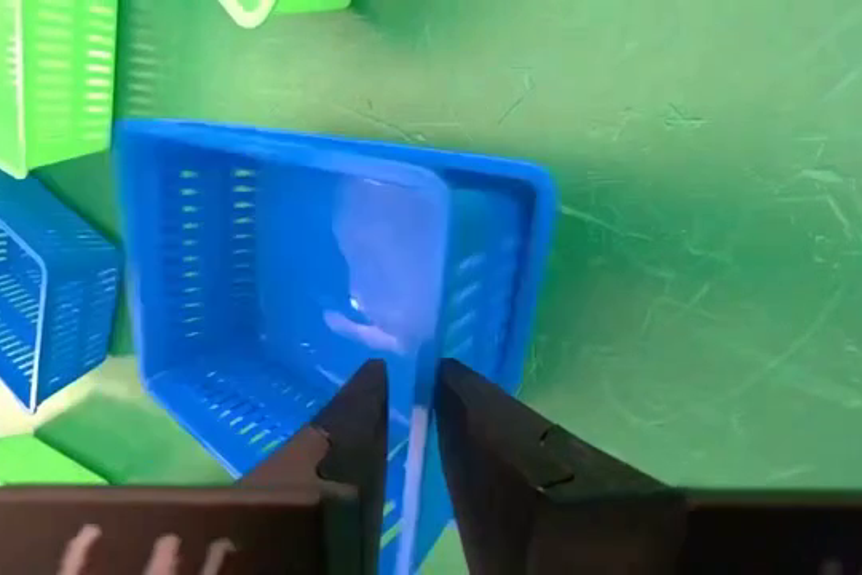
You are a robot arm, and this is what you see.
If this photo were printed on thin paper, held up to a light and viewed from the back, on which side would the green basket at 0,63 be: left or right?
Options: right | left
right
Someone directly behind the camera, looking where it looks, wants to face the blue basket at 18,265. Should they turn right or left?
Options: left | right
left
